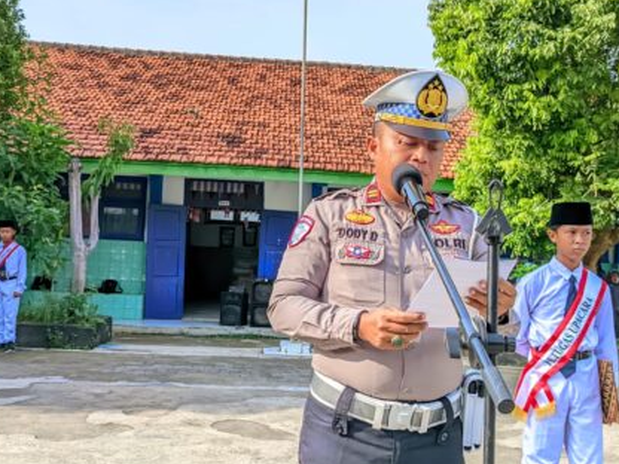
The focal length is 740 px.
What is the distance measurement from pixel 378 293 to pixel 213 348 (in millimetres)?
9264

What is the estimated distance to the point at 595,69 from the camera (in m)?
10.0

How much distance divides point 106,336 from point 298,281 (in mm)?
9703

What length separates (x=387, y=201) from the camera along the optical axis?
2.29m

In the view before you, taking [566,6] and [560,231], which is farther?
[566,6]

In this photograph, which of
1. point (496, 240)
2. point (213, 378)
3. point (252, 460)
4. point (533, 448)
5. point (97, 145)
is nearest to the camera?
point (496, 240)

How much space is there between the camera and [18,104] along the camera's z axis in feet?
37.7

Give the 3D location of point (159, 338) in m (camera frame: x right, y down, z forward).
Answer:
(-2.56, 1.82, 12.62)

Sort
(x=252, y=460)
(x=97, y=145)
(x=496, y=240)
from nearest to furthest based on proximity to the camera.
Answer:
(x=496, y=240) → (x=252, y=460) → (x=97, y=145)

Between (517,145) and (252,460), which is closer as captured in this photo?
(252,460)

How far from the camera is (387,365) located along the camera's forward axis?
2085 millimetres

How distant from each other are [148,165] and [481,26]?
6.50 m

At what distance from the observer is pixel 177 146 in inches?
544

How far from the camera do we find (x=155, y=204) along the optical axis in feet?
47.8

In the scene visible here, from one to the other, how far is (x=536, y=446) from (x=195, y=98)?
45.3 ft

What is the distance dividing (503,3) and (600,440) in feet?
26.2

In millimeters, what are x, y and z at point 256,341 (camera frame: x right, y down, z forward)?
(-911, 1891, 12688)

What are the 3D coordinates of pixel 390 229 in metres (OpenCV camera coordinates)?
(0.25, -0.01, 2.24)

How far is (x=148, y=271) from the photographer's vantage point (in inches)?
565

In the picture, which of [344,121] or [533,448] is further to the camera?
[344,121]

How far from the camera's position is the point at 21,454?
4.80m

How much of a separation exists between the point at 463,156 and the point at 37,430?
331 inches

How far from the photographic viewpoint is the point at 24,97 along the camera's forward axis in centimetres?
1160
